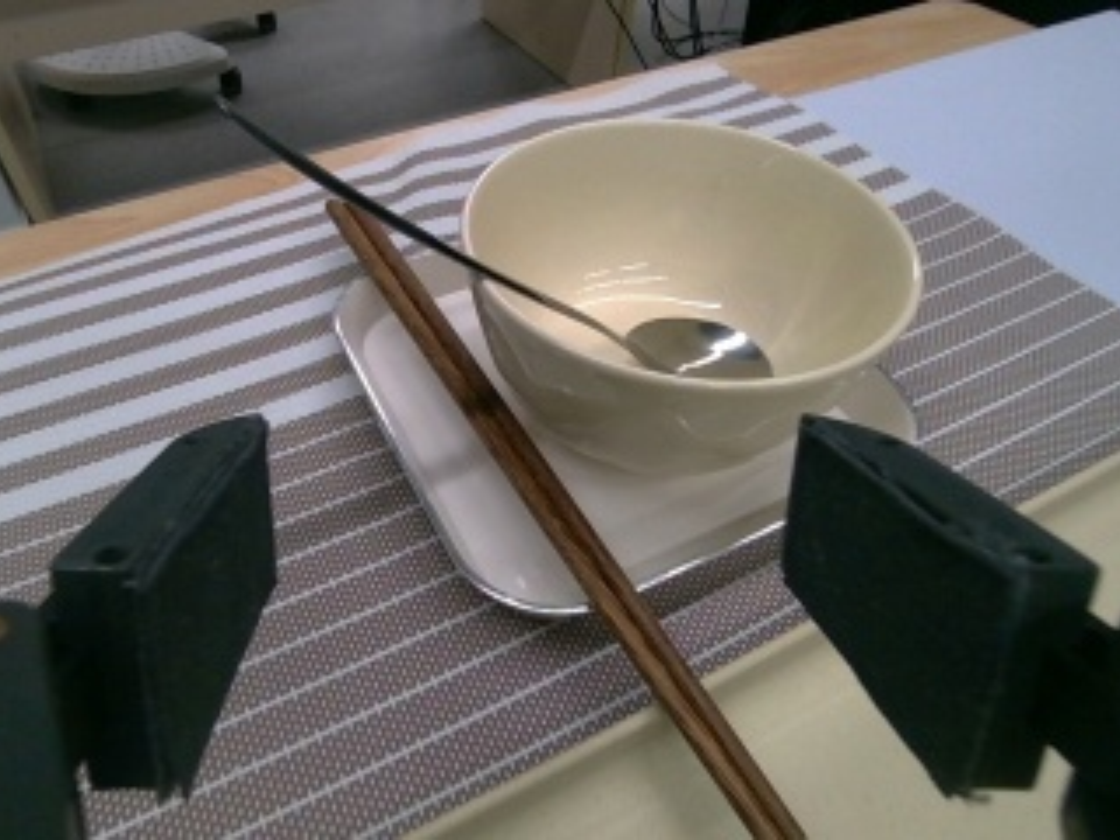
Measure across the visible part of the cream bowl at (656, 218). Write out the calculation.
Real size ≈ 10.9 cm
Opposite edges: (477, 295), (918, 295)
Apparent size = 918 − 477 = 441 px
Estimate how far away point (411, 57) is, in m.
1.788
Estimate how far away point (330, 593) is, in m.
0.209
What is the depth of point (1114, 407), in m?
0.251
